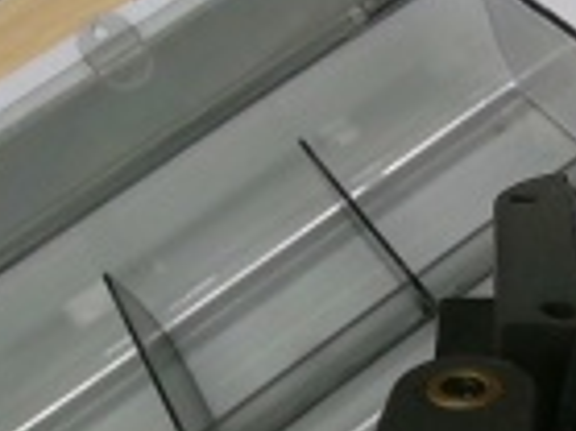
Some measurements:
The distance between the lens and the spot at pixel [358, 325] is 0.198 m.
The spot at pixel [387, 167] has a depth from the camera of 0.247 m.
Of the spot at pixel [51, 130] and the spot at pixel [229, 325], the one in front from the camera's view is the spot at pixel [229, 325].
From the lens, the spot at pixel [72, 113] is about 0.327 m away.
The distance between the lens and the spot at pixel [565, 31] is 0.195 m.
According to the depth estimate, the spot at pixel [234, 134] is 0.233 m from the camera.
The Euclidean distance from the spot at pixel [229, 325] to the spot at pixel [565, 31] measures 0.112 m.
